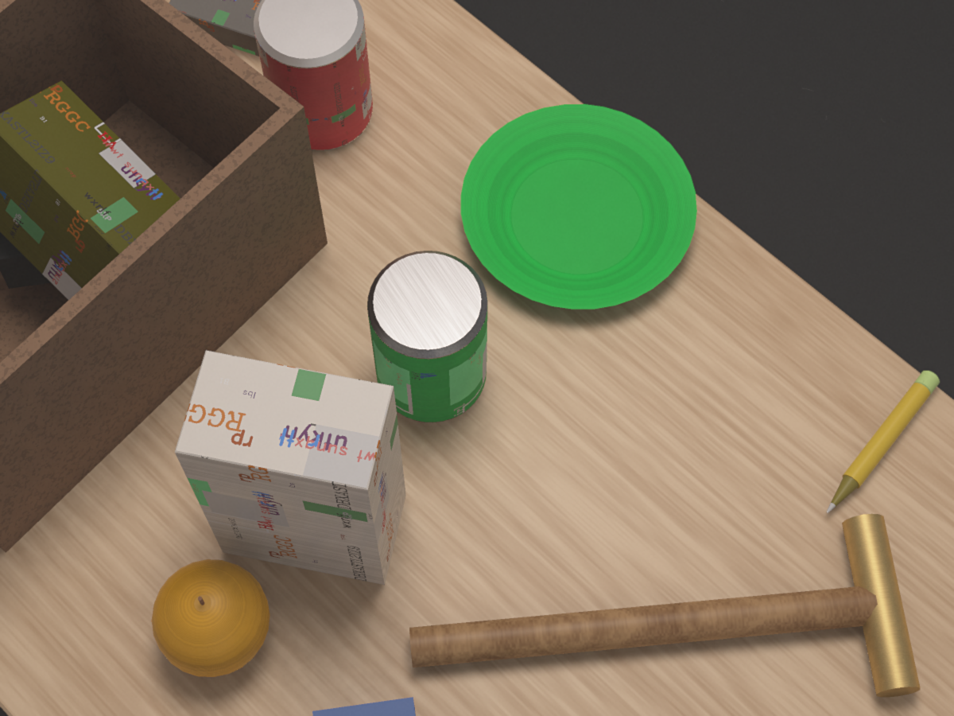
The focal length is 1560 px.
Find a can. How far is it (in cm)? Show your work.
Position in the image: (429, 334)
Edges: (371, 336), (486, 336)
Apparent size = 486 - 371 = 115 px
Actual size ≈ 7.1 cm
Distance from the camera = focal length · actual size / apparent size = 1560 · 7.1 / 115 = 96.3 cm
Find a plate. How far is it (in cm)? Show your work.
Position in the image: (578, 206)
Edges: (461, 206), (696, 206)
Apparent size = 696 - 461 = 235 px
Actual size ≈ 16.4 cm
Distance from the camera = focal length · actual size / apparent size = 1560 · 16.4 / 235 = 108.9 cm
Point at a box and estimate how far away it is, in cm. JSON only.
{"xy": [296, 465], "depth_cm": 83.3}
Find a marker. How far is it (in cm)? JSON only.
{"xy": [885, 436], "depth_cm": 101.9}
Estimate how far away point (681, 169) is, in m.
1.095
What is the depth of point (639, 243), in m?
1.088
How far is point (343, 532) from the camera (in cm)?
90.6
